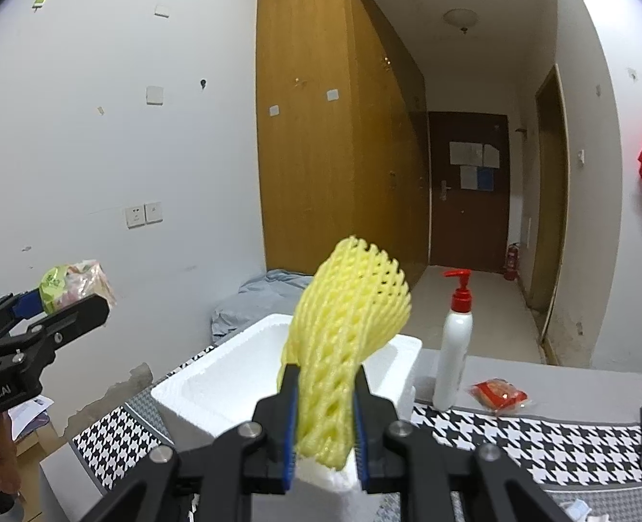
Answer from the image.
Query: Ranking the houndstooth cloth at x=540, y=446 and the red packet at x=499, y=395 by distance from the camera, which comes out farther? Format: JSON
Result: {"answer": "red packet"}
Query: Quick one: depth of the white pump bottle at x=454, y=354, in metres? Format: JSON
Result: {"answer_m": 0.33}
Query: Nearer to camera: point x=231, y=465, or the foam box at x=227, y=378? Format: JSON
Result: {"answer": "point x=231, y=465"}
Query: Point x=190, y=139 — depth, in metres? Format: JSON
Result: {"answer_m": 1.21}
Query: How far is point x=418, y=207 from where the picture was taken, in metres? Format: JSON
Result: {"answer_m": 2.94}
Query: Please report the distance between the lens and point x=212, y=260. [metres] Format: JSON
Result: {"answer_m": 1.42}
Query: Let me know the depth of point x=321, y=163. [metres] Format: JSON
Result: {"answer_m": 1.47}
